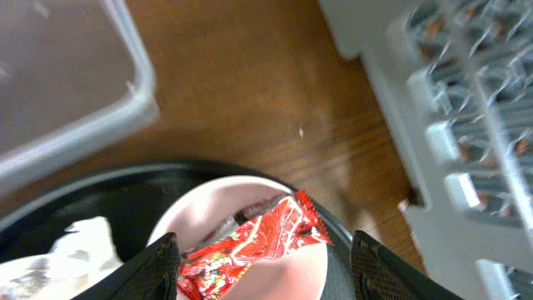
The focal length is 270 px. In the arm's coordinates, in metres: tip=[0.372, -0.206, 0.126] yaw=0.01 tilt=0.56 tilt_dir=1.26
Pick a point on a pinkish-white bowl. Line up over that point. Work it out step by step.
Pinkish-white bowl: at (287, 277)
Spot straight below the gripper: (238, 208)
Offset right in the image ≈ 0.040 m
Offset up in the image ≈ -0.055 m
Image right, in the arm's axes = (cos(yaw), sin(yaw)) = (cos(0.01), sin(0.01)) = (1.000, 0.010)
Image up, in the arm's axes = (-sin(yaw), cos(yaw)) = (-0.010, 1.000)
Move = offset right × image right + offset up × image up = 0.040 × (1.000, 0.010) + (-0.055) × (-0.010, 1.000) = (0.041, -0.055) m
Target = tip + move = (0.372, -0.206) + (0.041, -0.055) = (0.413, -0.261) m
Length of the move = √(0.041² + (-0.055)²) = 0.069 m
Already lined up (within 0.02 m)? 0.069 ≥ 0.02, so no
